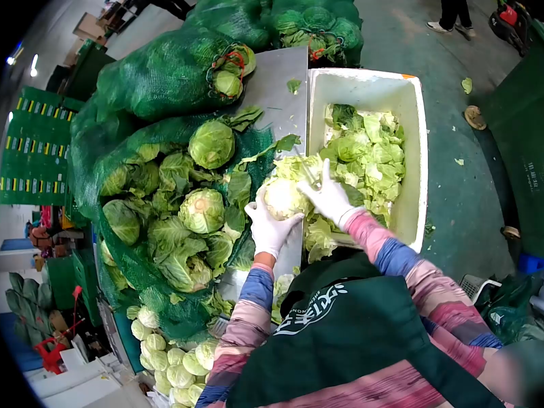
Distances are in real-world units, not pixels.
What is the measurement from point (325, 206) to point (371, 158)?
0.528 metres

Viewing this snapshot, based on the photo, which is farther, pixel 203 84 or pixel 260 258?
pixel 203 84

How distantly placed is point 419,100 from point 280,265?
750mm

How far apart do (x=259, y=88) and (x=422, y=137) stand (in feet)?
1.925

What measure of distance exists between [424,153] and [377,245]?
444 mm

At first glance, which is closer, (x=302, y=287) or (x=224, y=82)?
(x=302, y=287)

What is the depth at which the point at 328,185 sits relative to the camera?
1.428 feet

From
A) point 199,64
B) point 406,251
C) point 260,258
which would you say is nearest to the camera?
point 406,251

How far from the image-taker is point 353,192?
29.00 inches

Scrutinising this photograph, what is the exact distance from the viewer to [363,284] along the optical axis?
10.11 inches

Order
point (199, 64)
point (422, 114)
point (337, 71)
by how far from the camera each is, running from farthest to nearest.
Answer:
point (337, 71) > point (422, 114) > point (199, 64)

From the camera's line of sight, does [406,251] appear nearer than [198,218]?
Yes

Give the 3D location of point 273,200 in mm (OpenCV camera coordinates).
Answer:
(4, -9, 482)

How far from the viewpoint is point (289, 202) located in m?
0.475

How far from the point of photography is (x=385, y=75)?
595mm

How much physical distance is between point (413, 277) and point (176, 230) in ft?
2.054

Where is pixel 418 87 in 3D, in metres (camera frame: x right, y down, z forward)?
(0.526, -0.441, 0.541)

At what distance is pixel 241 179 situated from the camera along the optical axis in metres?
0.592

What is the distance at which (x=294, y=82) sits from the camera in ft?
1.988

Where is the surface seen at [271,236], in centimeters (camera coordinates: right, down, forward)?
(-0.1, 7.0, 44.4)

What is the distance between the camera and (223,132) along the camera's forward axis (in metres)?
0.569

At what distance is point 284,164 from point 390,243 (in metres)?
0.331

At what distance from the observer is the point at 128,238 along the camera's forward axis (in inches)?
19.13
